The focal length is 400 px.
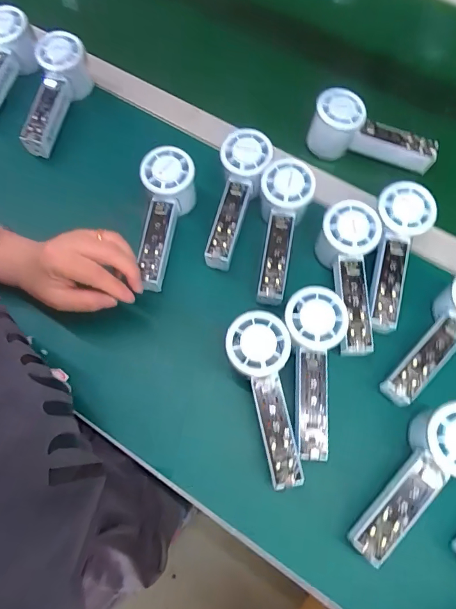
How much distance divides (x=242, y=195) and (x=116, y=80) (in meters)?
0.279

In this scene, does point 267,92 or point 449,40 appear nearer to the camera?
point 449,40

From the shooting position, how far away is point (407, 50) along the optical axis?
761 millimetres

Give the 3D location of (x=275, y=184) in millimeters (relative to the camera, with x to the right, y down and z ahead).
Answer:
(51, -128, 435)

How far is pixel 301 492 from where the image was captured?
374 millimetres

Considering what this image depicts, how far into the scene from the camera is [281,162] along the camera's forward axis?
0.434m

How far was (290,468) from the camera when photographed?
1.139 ft

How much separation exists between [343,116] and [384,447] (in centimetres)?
36.2

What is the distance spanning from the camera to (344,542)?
35.2cm

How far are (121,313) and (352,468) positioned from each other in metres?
0.279

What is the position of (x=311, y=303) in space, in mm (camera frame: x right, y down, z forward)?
(77, 0, 377)

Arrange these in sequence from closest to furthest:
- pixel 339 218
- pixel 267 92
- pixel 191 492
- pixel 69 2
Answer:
1. pixel 191 492
2. pixel 339 218
3. pixel 69 2
4. pixel 267 92

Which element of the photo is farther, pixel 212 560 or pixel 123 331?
pixel 212 560

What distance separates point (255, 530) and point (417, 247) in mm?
358

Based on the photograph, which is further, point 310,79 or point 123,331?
point 310,79

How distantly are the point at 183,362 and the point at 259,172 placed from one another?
0.219 m

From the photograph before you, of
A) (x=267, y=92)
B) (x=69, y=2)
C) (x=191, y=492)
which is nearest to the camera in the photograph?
(x=191, y=492)

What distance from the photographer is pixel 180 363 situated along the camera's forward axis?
422mm

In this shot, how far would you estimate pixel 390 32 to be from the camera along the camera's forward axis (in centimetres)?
73.8

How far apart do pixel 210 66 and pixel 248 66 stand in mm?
89

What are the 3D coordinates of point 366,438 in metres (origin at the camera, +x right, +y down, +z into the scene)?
(0.134, 0.131, 0.392)

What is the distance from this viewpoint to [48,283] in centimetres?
37.2

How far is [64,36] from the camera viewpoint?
50.4cm
